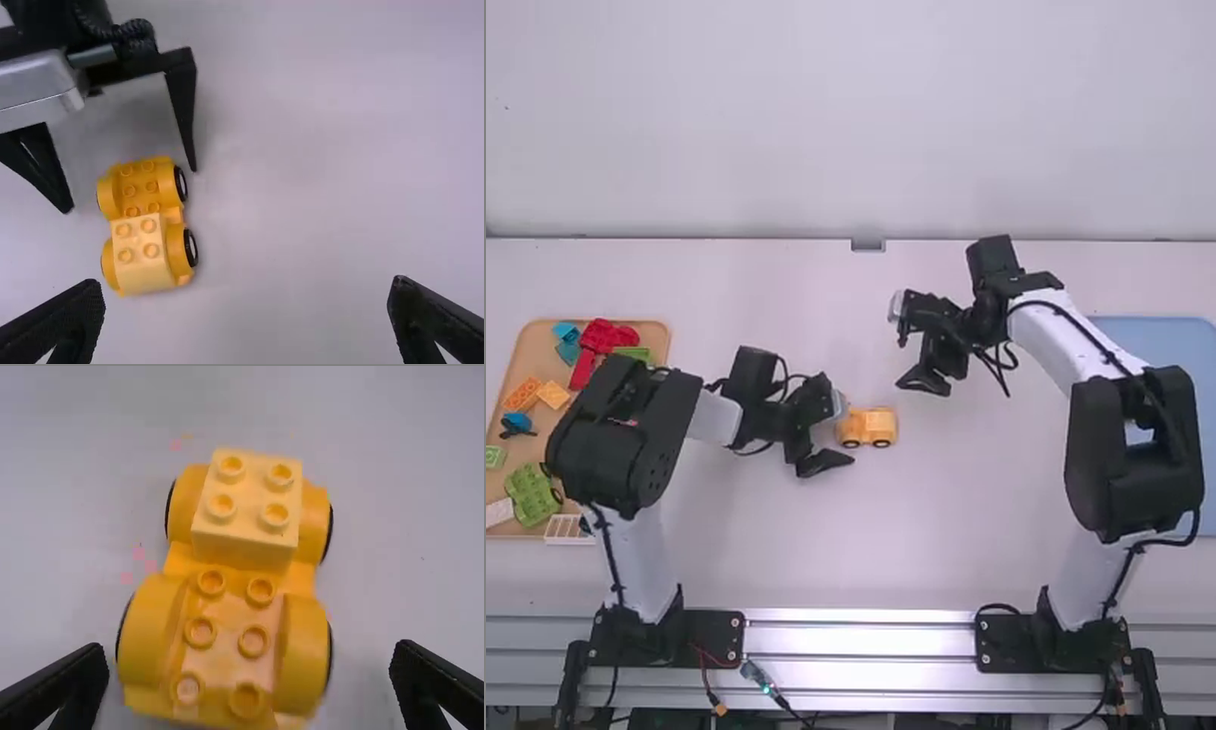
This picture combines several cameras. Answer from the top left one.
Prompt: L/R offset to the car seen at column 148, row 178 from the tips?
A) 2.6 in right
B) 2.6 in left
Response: B

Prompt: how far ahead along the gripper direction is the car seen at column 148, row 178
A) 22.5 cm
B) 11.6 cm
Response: B

